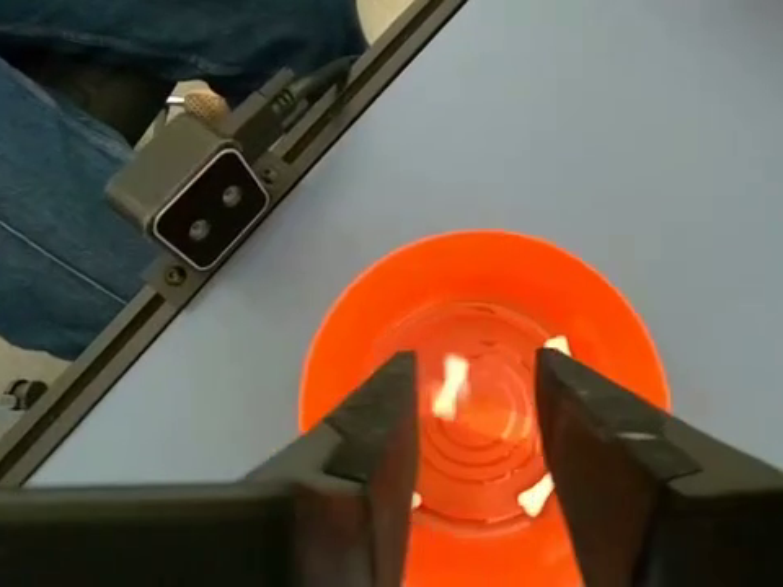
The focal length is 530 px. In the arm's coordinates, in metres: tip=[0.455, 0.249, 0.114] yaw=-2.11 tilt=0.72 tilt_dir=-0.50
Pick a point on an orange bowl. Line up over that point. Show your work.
Orange bowl: at (470, 294)
Where the gripper would land: (460, 433)
Error right in the image ≈ 0.006 m
Error up in the image ≈ 0.055 m
Image right, in the arm's axes = (cos(yaw), sin(yaw)) = (cos(-2.11), sin(-2.11)) = (-0.513, -0.858)
Image up, in the arm's axes = (-sin(yaw), cos(yaw)) = (0.858, -0.513)
Move = error right × image right + error up × image up = 0.006 × (-0.513, -0.858) + 0.055 × (0.858, -0.513) = (0.044, -0.033) m
Goal = tip + move = (0.455, 0.249) + (0.044, -0.033) = (0.499, 0.216) m
Length of the move = √(0.044² + (-0.033)²) = 0.055 m
Already lined up (within 0.02 m)? 0.055 ≥ 0.02, so no
